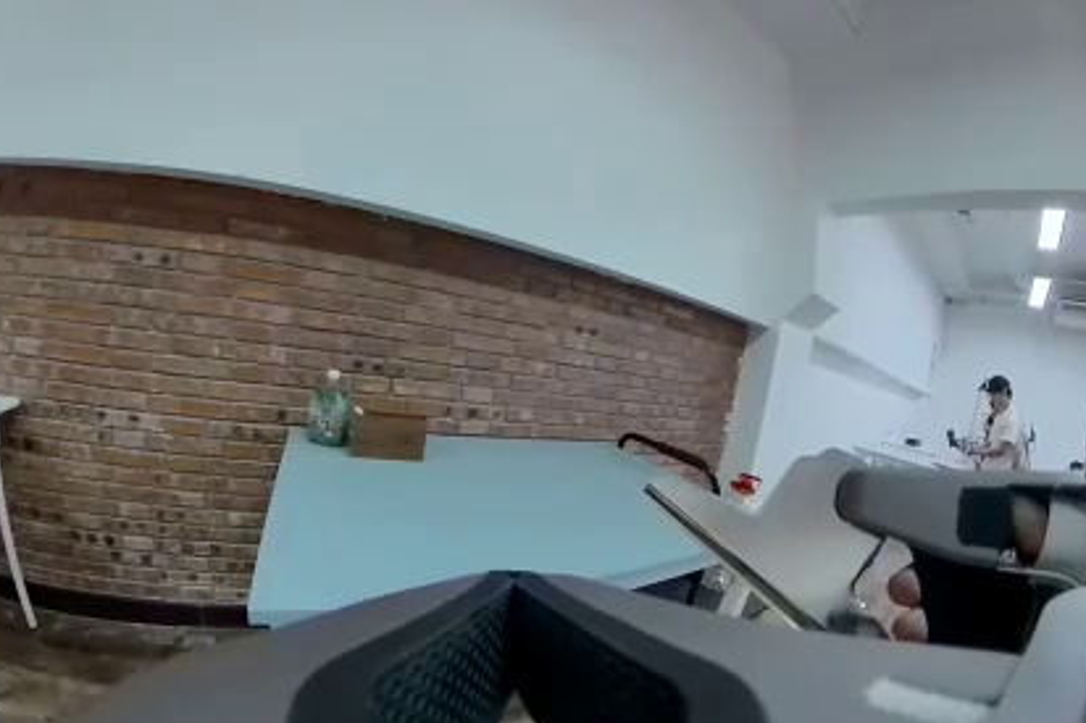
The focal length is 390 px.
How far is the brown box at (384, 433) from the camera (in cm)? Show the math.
Actual size ≈ 18.7 cm
Opposite edges: (351, 433), (424, 433)
Size in pixels = 424 - 351 = 73 px
Depth = focal length × actual size / size in pixels = 390 × 18.7 / 73 = 99.9 cm
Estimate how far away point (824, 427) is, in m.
2.28
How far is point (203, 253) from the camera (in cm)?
92.1
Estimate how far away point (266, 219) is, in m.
0.98
